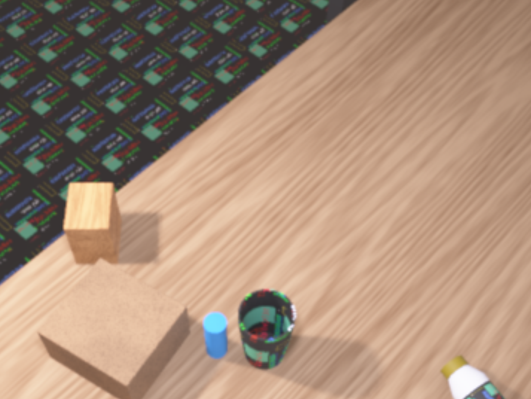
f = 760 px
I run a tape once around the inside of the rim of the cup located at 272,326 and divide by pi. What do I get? 6 centimetres
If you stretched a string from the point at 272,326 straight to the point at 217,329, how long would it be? 8 centimetres
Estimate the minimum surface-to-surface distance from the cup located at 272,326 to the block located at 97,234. 18 centimetres
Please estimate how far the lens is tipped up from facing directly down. 36 deg
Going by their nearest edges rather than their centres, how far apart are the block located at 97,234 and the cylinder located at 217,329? 15 centimetres
